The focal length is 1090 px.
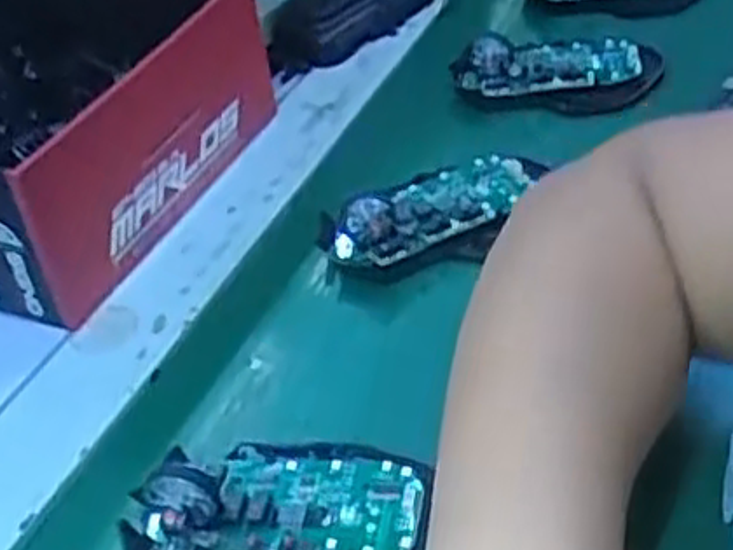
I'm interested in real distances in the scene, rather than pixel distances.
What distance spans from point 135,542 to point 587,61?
35.2 centimetres

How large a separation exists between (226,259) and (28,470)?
140 millimetres

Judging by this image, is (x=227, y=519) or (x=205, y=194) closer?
(x=227, y=519)

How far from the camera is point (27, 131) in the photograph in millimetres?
608

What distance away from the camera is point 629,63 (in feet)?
1.923

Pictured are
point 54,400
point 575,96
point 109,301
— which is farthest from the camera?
point 575,96

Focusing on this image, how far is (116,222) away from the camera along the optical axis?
20.69 inches

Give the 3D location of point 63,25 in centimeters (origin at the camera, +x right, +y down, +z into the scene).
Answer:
(-16.8, -14.1, 63.5)

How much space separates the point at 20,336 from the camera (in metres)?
0.524

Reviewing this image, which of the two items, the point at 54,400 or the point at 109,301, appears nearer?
the point at 54,400

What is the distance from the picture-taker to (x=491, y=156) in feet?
1.766

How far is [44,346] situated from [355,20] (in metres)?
0.282

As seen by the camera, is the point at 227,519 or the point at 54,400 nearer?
the point at 227,519

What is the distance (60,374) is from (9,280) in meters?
0.051

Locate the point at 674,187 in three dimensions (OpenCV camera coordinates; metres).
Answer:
(0.099, -0.028, 0.339)

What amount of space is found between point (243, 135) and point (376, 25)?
129mm

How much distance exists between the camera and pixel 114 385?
480mm

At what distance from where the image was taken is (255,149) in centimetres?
59.5

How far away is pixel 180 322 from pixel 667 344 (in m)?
0.251

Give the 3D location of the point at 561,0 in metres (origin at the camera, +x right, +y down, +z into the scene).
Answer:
(0.122, -0.171, 0.663)

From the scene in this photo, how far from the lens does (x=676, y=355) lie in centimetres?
32.5

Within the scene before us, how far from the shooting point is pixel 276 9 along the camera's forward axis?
65.9cm

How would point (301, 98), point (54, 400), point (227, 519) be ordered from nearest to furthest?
point (227, 519) < point (54, 400) < point (301, 98)
